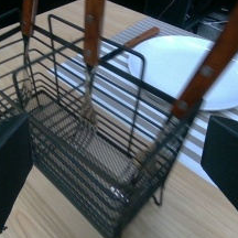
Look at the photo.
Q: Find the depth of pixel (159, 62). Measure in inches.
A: 17.0 in
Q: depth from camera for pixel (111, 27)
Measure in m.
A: 0.525 m
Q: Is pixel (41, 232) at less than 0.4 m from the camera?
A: yes
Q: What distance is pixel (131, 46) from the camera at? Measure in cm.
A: 46.2 cm
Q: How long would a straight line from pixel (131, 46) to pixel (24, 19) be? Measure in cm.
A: 26.1 cm
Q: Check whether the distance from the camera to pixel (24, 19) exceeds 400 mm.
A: no
